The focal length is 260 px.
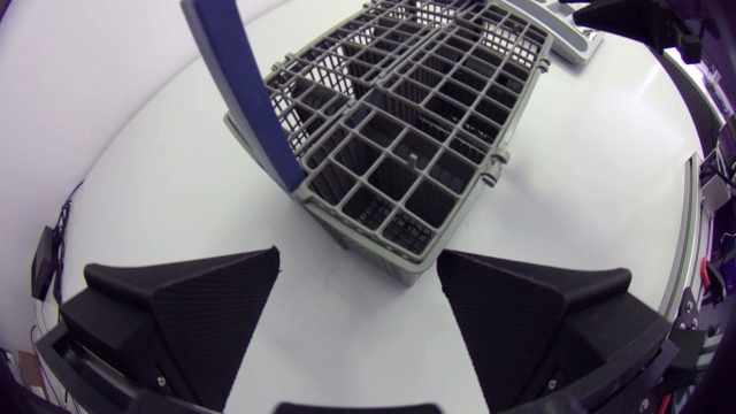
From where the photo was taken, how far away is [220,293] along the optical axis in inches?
2.39

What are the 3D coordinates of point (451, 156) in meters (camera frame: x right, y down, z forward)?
(0.043, -0.014, 0.112)

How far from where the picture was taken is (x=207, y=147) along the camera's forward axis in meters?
0.310

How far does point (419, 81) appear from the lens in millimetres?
146

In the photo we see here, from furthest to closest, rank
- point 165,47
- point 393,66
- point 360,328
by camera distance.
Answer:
point 165,47
point 360,328
point 393,66

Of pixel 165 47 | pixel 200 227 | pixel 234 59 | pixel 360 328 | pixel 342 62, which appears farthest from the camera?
pixel 165 47

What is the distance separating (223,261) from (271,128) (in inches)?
1.95

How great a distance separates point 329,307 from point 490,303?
0.161 metres

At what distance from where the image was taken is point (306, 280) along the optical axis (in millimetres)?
212

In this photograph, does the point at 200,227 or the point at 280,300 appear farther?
the point at 200,227

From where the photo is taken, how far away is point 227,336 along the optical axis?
0.061 meters

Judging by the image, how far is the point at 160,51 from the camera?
388mm

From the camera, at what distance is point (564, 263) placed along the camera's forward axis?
173 millimetres

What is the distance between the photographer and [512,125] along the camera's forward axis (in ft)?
0.363

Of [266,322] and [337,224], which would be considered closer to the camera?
[337,224]

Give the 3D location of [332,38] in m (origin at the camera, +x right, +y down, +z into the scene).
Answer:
(-0.018, -0.108, 0.167)

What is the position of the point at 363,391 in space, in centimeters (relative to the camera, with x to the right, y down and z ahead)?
(0.5, 16.3, 16.2)

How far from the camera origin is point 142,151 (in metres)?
0.353

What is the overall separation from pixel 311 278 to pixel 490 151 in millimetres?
174

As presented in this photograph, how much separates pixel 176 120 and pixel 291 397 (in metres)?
0.438

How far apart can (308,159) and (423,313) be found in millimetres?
149

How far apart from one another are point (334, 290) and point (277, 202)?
10.3 centimetres

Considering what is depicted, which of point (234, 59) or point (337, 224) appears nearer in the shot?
point (234, 59)
